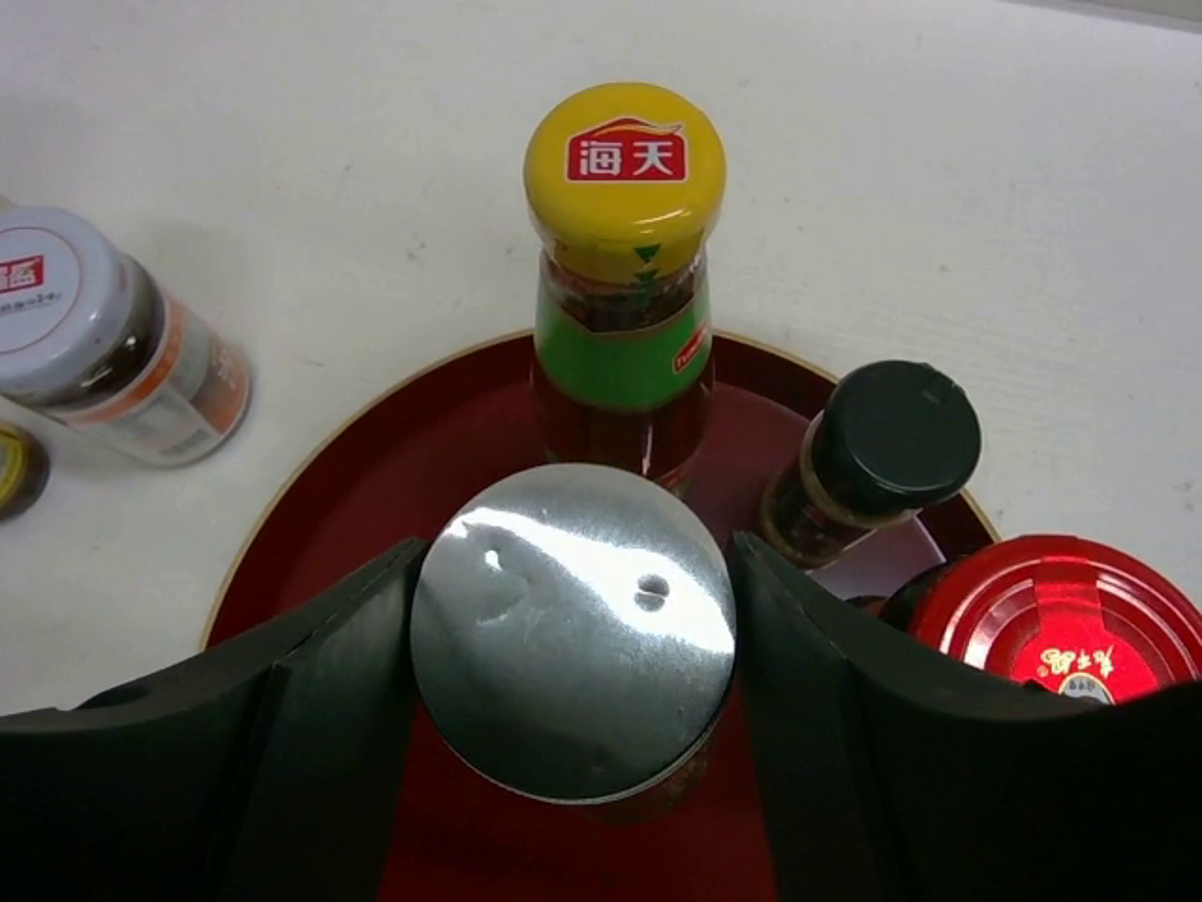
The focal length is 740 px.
the silver-capped jar seen at (573, 634) width across:
0.055 meters
the yellow-capped sauce bottle seen at (624, 160) to the dark red tray seen at (453, 431) dist:
0.203 meters
range to the yellow-capped sauce bottle seen at (624, 160):
0.116 meters
estimated depth of the silver-capped jar seen at (573, 634):
0.126 meters
